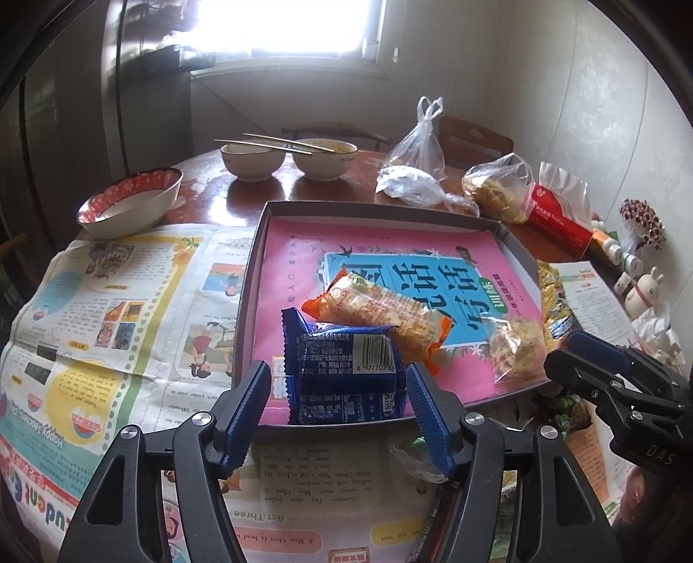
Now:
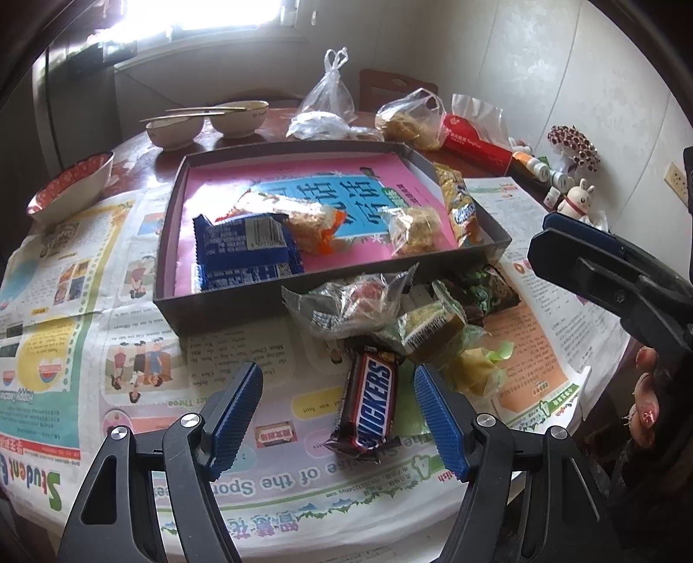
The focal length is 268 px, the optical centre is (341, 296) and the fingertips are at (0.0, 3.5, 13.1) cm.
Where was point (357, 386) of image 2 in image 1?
[441, 526]
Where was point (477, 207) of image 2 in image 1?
[572, 319]
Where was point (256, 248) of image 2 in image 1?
[362, 373]
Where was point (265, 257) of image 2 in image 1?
[371, 384]
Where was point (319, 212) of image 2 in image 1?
[428, 323]
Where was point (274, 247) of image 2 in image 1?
[383, 372]
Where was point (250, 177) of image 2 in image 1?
[339, 242]
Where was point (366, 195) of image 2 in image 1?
[465, 287]
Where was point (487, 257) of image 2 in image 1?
[572, 376]
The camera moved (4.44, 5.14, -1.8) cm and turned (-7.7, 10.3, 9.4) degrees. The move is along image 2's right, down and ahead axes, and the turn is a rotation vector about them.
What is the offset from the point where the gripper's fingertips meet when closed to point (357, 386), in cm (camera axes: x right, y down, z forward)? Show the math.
Same point in image 1: (441, 526)
Lens distortion: too large to triangulate
Depth by eye ~ 14.0 cm
Right of the camera ~ 0.9 cm
Down from the camera ~ 4.9 cm
From the fingertips = (right, down, depth) - fingertips = (0.9, 4.9, 14.0) - (0.0, 3.5, 13.1) = (0.9, 1.4, 0.9) cm
Between the fingers? maybe
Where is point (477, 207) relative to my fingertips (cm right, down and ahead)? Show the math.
Same point in image 1: (572, 319)
Lens distortion: too large to triangulate
Depth by eye ~ 25.7 cm
Right of the camera ~ 15.1 cm
Down from the camera ~ -9.9 cm
From the fingertips = (right, down, depth) - fingertips = (15.1, -9.9, 25.7) - (0.0, 3.5, 13.1) = (15.1, -13.4, 12.6) cm
Between the fingers? no
